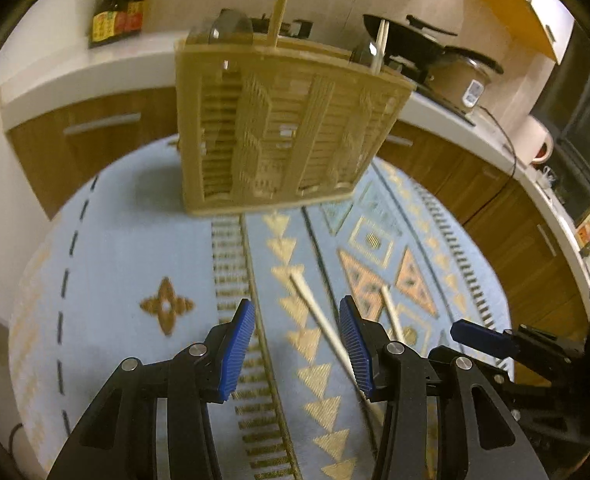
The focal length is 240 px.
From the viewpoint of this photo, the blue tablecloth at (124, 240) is 16.7 centimetres away.
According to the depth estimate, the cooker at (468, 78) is 56.1 centimetres from the camera.
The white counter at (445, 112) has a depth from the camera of 36.7 centimetres.
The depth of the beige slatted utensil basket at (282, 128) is 15.2 centimetres.
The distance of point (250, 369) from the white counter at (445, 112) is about 53.8 centimetres.
